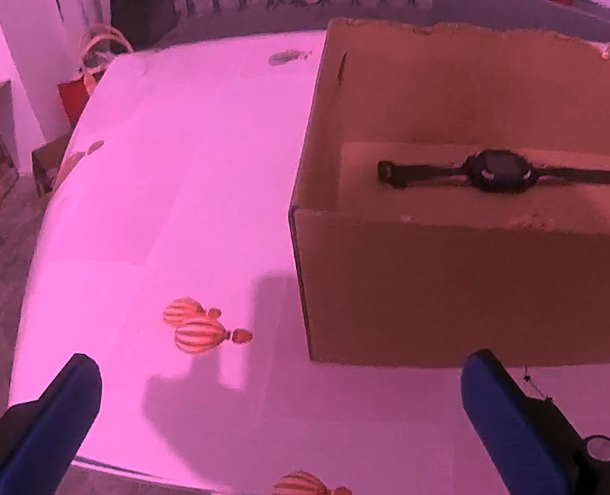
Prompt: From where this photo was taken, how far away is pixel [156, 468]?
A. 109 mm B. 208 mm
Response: B

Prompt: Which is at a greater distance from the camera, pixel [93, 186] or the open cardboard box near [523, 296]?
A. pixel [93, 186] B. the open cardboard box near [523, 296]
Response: A

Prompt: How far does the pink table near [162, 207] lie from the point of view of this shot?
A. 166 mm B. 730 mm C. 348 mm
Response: C

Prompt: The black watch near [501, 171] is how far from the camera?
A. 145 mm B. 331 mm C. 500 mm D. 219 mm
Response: B

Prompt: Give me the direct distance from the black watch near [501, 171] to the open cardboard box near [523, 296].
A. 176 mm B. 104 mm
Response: A

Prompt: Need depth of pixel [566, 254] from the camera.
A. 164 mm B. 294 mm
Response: A

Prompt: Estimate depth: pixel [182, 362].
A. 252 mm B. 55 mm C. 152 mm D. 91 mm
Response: A

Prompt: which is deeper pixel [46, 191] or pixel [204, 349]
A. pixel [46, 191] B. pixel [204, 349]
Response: A

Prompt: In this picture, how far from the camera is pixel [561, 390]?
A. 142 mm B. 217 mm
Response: B

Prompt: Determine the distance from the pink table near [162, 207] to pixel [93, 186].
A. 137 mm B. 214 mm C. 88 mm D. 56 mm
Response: C

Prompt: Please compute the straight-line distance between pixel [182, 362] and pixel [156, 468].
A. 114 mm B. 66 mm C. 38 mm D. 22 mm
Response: B

